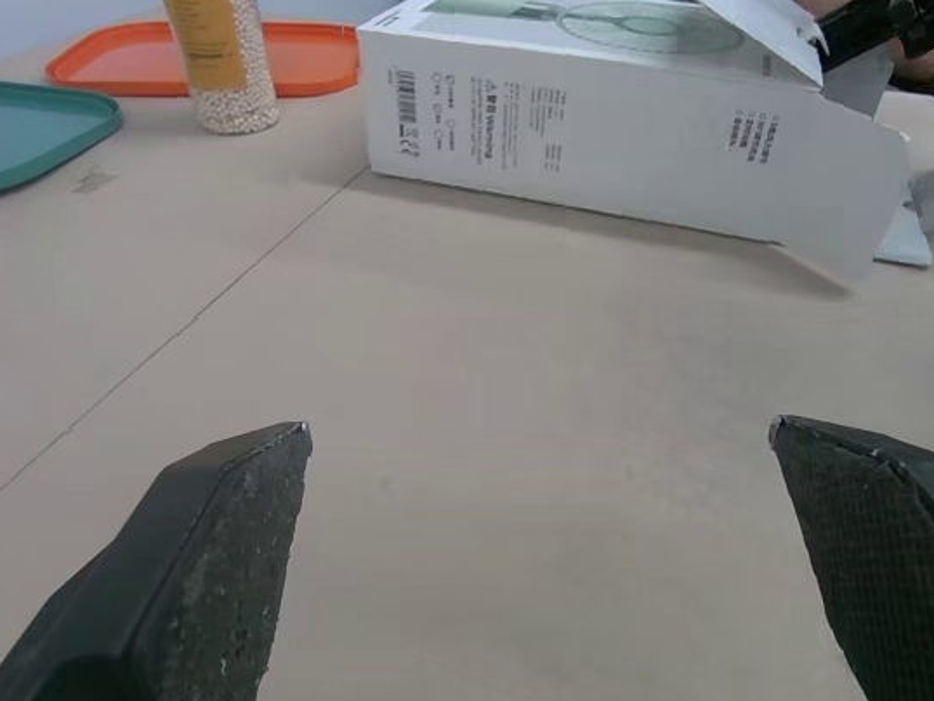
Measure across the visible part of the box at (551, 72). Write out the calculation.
True size ≈ 28.5 cm
Edge pixels: (360, 28), (906, 156)
Apparent size = √((906 − 360)² + (156 − 28)²) = 561 px
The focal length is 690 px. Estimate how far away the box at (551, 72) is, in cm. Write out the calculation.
Distance = focal length × true size ÷ apparent size = 690 × 28.5 ÷ 561 = 35.1 cm
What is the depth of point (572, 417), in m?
0.27
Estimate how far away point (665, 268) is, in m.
0.36
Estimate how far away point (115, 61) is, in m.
0.57
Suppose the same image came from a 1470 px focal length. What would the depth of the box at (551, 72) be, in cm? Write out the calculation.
Distance = focal length × true size ÷ apparent size = 1470 × 28.5 ÷ 561 = 74.7 cm
